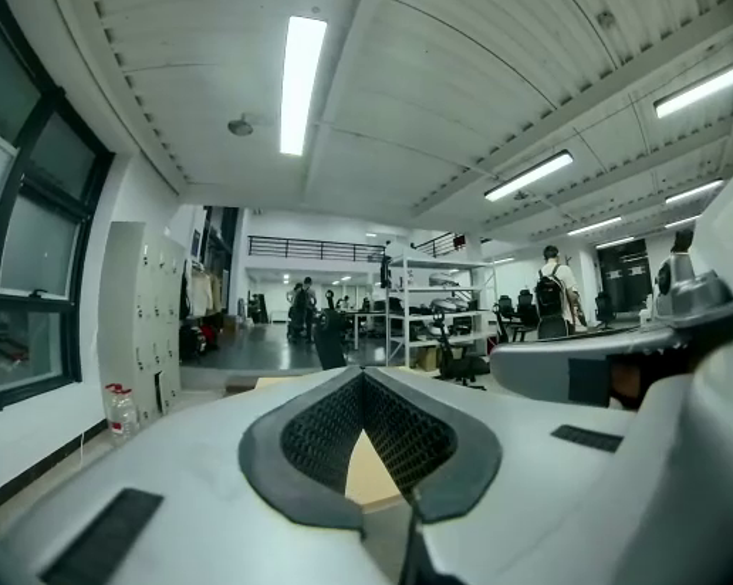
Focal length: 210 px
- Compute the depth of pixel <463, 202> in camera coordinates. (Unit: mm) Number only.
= 3212
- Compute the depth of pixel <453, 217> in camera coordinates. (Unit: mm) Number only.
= 3856
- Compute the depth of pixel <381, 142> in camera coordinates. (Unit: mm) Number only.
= 1874
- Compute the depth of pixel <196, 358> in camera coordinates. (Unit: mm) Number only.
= 2644
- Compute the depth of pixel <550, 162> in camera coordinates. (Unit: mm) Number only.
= 1529
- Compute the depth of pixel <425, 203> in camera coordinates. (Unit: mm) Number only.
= 3159
